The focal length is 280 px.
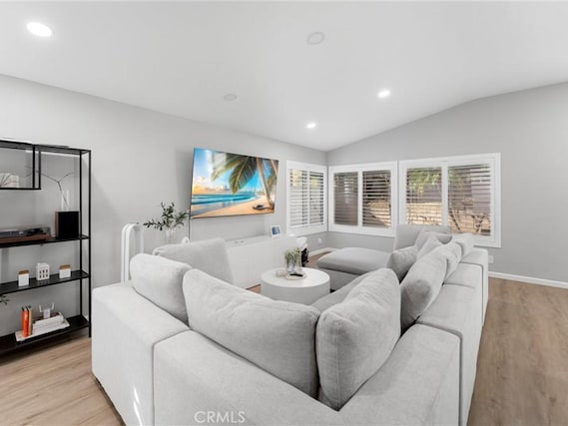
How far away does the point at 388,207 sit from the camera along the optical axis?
222 inches

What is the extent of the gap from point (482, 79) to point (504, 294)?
2.86m

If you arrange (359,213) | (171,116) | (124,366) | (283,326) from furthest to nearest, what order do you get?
(359,213), (171,116), (124,366), (283,326)

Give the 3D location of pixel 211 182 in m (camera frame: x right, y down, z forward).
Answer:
(-1.01, -0.42, 3.84)

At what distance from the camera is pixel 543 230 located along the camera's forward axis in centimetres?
422

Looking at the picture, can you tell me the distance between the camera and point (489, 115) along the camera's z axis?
454cm

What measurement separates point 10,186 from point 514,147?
20.1 ft

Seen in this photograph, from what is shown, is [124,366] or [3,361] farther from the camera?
[3,361]

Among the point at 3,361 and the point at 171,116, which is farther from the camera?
the point at 171,116

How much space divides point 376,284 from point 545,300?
3749 millimetres

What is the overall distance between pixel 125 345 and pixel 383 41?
3194mm

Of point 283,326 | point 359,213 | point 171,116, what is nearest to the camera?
point 283,326

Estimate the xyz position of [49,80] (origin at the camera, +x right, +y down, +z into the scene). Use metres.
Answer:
(-2.10, -1.19, 2.43)

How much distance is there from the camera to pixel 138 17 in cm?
196

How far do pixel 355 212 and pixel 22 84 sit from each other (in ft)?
17.9

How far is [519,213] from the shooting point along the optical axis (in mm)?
4380

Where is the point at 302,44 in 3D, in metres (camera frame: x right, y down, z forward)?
(0.17, -1.53, 2.58)

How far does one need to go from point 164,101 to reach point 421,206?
14.9 ft

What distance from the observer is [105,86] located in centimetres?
266

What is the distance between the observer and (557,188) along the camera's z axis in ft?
13.5

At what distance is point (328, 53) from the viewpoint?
109 inches

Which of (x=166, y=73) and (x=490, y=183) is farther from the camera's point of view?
(x=490, y=183)

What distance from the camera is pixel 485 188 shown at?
15.2ft
